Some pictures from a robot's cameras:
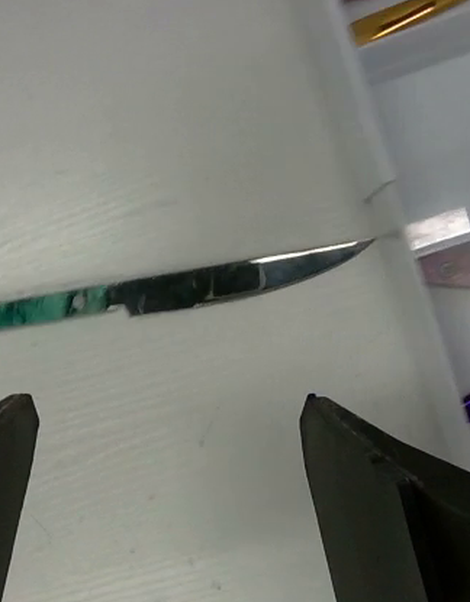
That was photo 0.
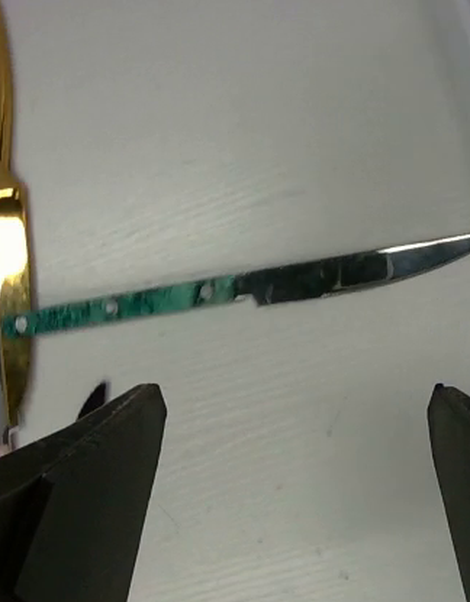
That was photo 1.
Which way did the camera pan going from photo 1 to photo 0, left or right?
right
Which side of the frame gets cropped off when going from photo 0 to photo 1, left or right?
right
